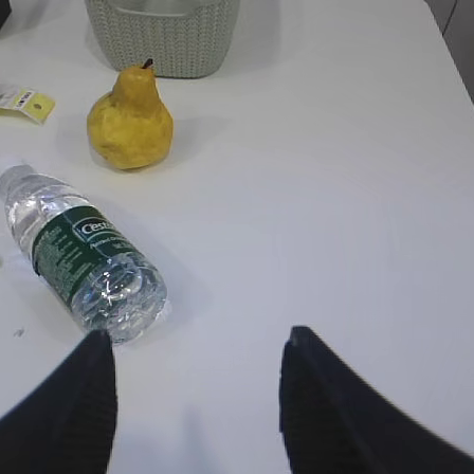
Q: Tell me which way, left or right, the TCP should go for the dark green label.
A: Left.
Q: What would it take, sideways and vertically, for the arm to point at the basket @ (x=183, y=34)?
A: Left: 0.3 centimetres; up: 4.1 centimetres.
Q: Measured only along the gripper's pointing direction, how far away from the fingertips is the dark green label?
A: 21.0 centimetres.
